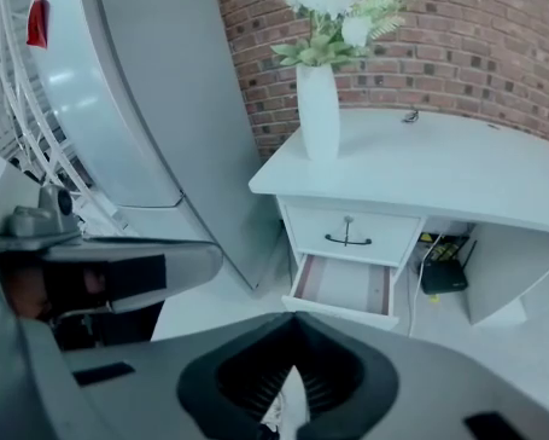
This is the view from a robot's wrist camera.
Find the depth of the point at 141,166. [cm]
41.0

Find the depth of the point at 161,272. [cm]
8.3

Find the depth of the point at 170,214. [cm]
53.5

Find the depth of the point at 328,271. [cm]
63.8

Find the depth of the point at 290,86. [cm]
66.5

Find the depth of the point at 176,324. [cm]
97.1

